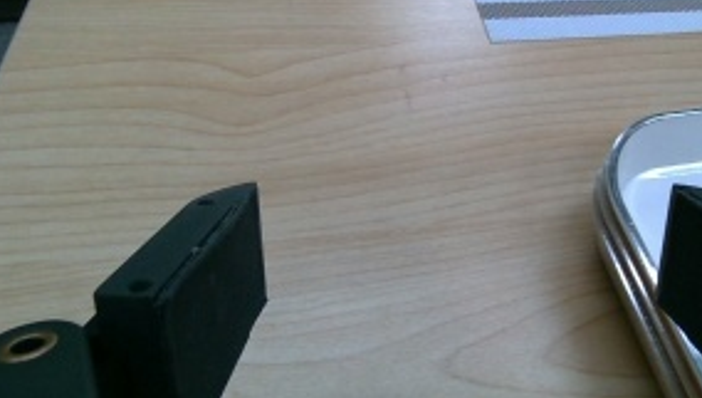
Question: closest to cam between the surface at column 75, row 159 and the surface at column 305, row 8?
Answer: the surface at column 75, row 159

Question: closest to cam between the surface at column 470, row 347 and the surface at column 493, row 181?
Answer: the surface at column 470, row 347

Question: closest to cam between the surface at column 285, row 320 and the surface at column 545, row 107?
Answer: the surface at column 285, row 320

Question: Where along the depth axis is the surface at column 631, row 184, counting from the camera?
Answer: approximately 16.3 cm

